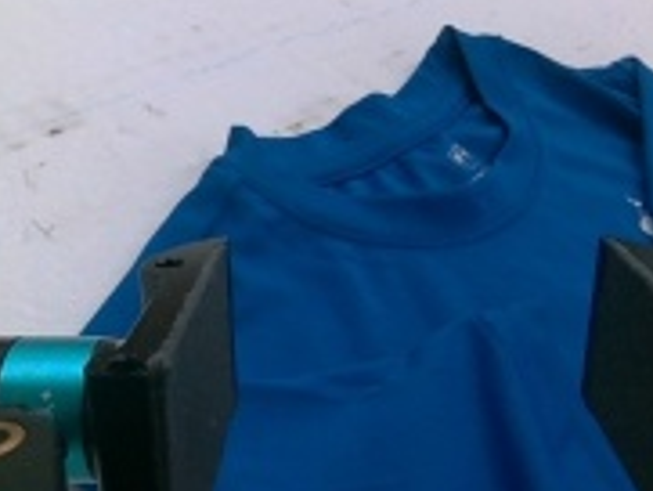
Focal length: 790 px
<question>Straight-line distance, the spot at [561, 297] to the spot at [510, 247], in m? Round it.</question>
<answer>0.02 m</answer>
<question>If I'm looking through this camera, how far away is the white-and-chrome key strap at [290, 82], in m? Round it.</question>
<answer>no white-and-chrome key strap in this image</answer>
